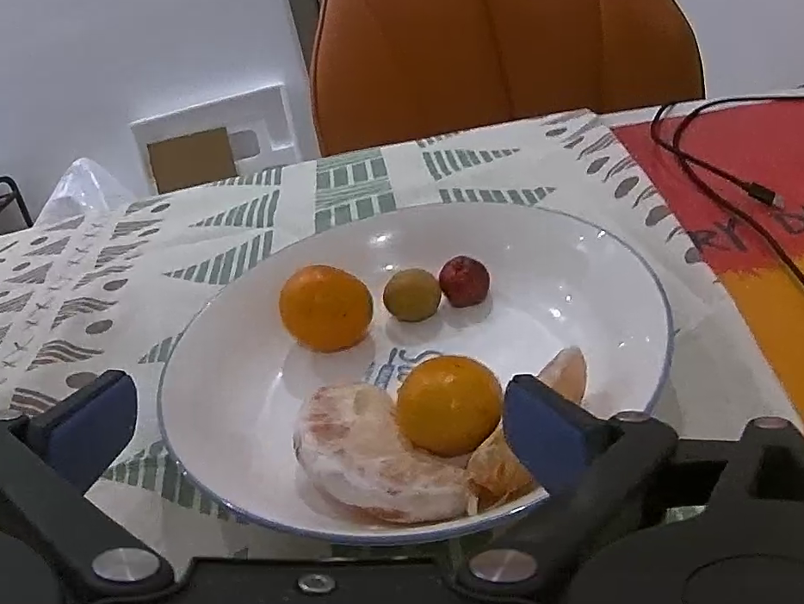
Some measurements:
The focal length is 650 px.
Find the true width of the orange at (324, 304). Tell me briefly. My estimate is 0.043 m.
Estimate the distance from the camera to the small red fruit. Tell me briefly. About 0.305 m from the camera.
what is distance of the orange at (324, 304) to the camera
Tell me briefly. Roughly 0.288 m from the viewpoint.
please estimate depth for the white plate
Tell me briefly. The white plate sits about 0.281 m away.
